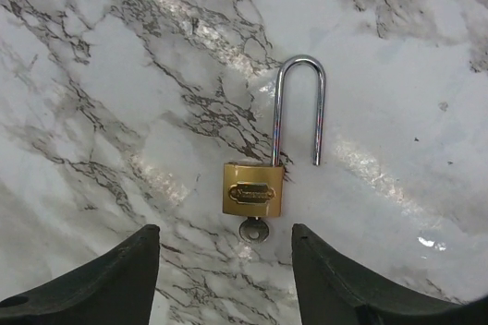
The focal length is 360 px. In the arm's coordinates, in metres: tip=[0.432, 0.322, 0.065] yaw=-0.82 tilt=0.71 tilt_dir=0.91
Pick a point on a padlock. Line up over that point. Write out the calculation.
Padlock: pixel (251, 189)
Spot straight below the gripper: (235, 212)
Error right in the image ≈ 0.008 m
Error up in the image ≈ 0.012 m
Image right, in the arm's axes = (cos(yaw), sin(yaw)) = (cos(-0.82), sin(-0.82)) = (0.682, -0.731)
Image up, in the arm's axes = (-sin(yaw), cos(yaw)) = (0.731, 0.682)
Move = error right × image right + error up × image up = 0.008 × (0.682, -0.731) + 0.012 × (0.731, 0.682) = (0.014, 0.002) m
Goal = tip + move = (0.432, 0.322) + (0.014, 0.002) = (0.446, 0.324) m
Length of the move = √(0.014² + 0.002²) = 0.014 m
Lined up to begin with (within 0.02 m)? 0.014 < 0.02, so yes
